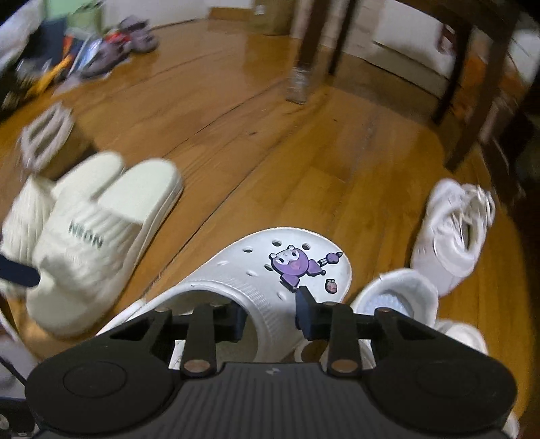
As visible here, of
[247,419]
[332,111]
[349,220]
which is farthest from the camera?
[332,111]

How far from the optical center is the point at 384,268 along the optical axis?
12.66 inches

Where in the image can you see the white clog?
(270, 267)

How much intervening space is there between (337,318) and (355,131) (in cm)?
56.7

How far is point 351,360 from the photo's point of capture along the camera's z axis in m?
0.058

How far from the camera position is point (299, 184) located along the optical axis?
406 millimetres

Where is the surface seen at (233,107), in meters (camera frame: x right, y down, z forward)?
(-0.083, -0.289, 0.553)

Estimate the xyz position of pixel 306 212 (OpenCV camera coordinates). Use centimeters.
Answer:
(5.7, -2.5, 37.0)

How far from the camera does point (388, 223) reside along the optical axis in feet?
1.231

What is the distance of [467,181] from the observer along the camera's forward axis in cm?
50.2

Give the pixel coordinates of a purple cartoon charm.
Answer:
(297, 267)

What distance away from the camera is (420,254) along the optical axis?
0.272 metres

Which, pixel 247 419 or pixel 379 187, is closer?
pixel 247 419

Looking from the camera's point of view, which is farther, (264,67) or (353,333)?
(264,67)

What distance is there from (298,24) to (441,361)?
1.502 m

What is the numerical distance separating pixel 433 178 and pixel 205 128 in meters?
0.510

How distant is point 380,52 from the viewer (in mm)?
926

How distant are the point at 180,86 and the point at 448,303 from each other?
0.810 meters

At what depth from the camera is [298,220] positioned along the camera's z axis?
358 millimetres
